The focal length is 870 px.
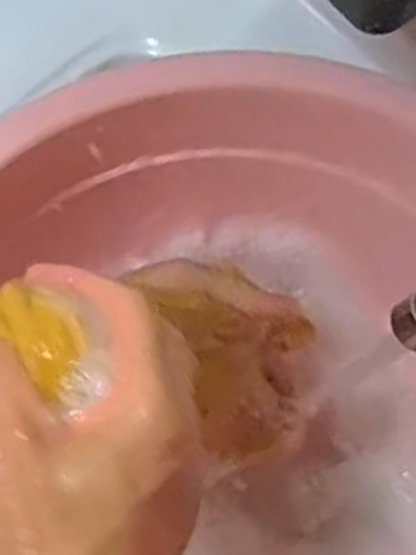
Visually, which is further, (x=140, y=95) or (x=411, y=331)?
(x=140, y=95)

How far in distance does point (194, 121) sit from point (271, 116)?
42 millimetres

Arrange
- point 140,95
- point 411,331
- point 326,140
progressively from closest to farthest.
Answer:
point 411,331 → point 140,95 → point 326,140

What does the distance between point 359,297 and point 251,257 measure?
7.6cm

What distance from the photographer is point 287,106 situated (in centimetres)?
47.1

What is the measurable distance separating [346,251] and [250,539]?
18.7 centimetres

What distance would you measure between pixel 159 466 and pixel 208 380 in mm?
113

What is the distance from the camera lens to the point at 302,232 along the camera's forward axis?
55.6cm

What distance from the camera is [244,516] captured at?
1.733 ft

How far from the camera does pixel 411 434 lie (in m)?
0.565

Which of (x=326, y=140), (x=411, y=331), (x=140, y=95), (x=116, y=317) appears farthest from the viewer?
(x=326, y=140)

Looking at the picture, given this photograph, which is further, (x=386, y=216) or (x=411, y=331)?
(x=386, y=216)

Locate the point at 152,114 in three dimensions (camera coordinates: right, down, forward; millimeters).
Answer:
(-29, -86, 456)

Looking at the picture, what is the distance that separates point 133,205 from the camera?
0.518 m

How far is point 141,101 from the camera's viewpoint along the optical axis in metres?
0.447

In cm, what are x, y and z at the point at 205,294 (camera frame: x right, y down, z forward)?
(-0.1, 0.9, 43.1)

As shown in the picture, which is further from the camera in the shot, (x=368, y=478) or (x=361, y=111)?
(x=368, y=478)

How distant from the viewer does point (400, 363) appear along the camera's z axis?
22.95 inches

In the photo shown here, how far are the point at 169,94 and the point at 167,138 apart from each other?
3.3cm

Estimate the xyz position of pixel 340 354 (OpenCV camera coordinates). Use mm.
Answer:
(88, 51, 594)

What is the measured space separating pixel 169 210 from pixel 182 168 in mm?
39

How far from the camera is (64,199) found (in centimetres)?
47.8

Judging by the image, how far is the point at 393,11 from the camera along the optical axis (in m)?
0.473
